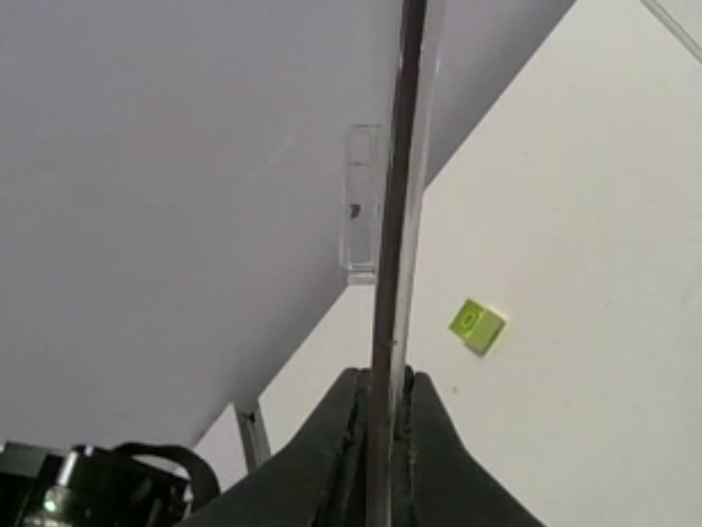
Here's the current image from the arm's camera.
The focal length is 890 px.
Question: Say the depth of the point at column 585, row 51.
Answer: Estimated at 80.1 centimeters.

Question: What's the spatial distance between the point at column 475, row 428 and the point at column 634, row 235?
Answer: That's roughly 18.5 centimeters.

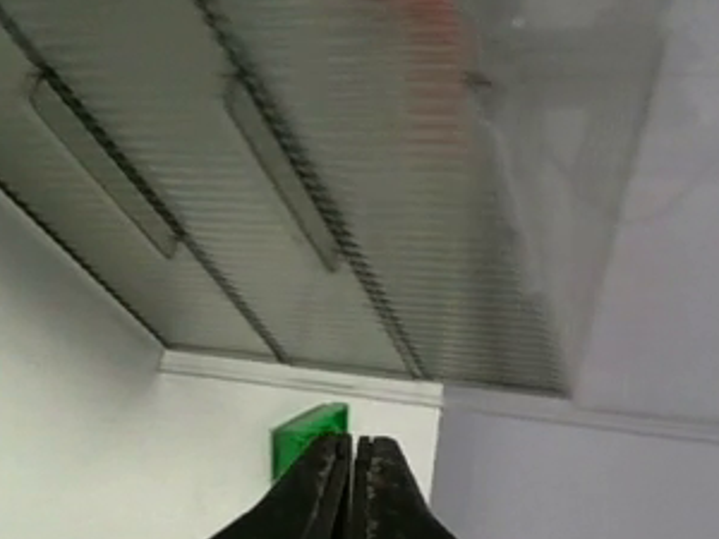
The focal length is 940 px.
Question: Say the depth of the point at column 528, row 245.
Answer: Estimated at 22.6 centimeters.

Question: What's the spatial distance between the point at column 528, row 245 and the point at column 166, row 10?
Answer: That's roughly 9.7 centimeters.

